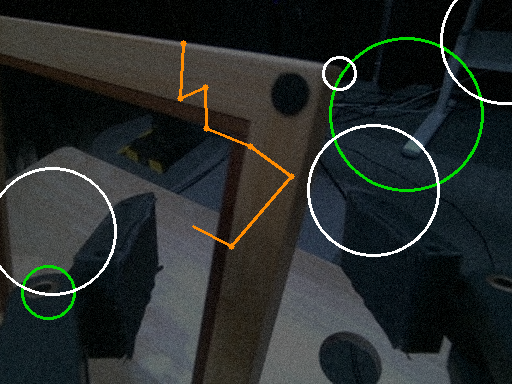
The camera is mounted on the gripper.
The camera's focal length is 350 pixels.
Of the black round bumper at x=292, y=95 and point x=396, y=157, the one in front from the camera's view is the black round bumper at x=292, y=95.
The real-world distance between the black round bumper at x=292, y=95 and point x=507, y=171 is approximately 1.65 m.
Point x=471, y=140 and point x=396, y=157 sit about 0.35 m from each other.
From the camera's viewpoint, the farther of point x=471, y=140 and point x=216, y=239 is point x=471, y=140.
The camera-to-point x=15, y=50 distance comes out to 0.16 m.
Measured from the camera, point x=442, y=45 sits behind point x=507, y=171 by 0.36 m.
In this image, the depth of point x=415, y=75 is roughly 1.94 m.
